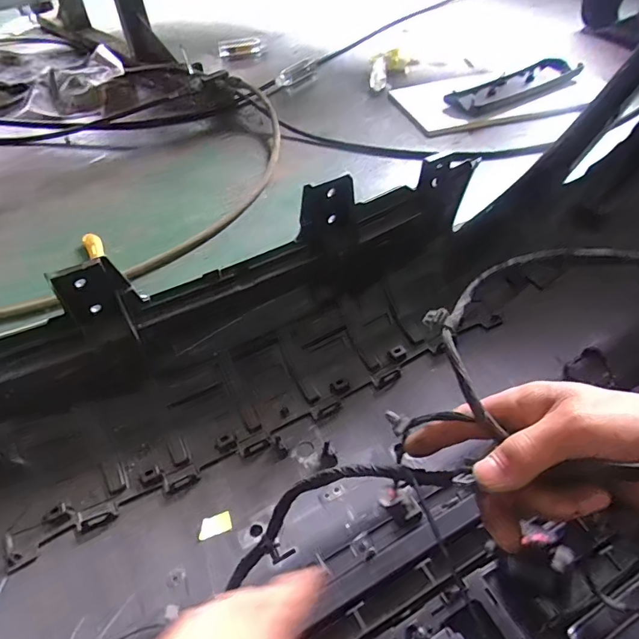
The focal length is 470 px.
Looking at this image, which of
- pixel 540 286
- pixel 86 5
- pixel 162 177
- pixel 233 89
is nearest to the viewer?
pixel 540 286

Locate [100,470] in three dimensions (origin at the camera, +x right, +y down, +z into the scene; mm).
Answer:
(-301, 207, 647)

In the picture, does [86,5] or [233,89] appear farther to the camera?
[86,5]

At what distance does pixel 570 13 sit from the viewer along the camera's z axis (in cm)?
222.3

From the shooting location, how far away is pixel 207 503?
0.636 meters

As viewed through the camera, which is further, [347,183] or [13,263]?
[13,263]

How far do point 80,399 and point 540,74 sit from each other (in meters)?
1.713

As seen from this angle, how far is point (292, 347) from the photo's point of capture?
29.72 inches

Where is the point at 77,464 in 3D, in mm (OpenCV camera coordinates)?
(-328, 197, 639)

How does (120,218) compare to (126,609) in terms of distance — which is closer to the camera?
(126,609)

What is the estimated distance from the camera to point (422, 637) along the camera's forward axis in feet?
1.573

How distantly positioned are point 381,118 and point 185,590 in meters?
1.442

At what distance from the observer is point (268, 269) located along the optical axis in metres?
0.717

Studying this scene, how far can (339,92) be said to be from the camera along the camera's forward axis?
1.749 m

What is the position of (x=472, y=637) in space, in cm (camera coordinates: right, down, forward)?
(16.0, 33.3, 49.4)

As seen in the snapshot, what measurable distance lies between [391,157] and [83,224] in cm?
84.0

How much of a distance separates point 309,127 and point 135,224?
83.1 cm

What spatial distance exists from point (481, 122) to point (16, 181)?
1.364 m

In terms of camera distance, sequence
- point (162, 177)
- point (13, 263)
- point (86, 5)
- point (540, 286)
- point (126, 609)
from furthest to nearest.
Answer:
1. point (86, 5)
2. point (162, 177)
3. point (13, 263)
4. point (540, 286)
5. point (126, 609)

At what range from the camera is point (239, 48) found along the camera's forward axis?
2122 millimetres

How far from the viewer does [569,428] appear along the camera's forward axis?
249 mm

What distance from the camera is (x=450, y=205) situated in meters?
0.797

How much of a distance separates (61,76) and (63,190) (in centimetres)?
73.3
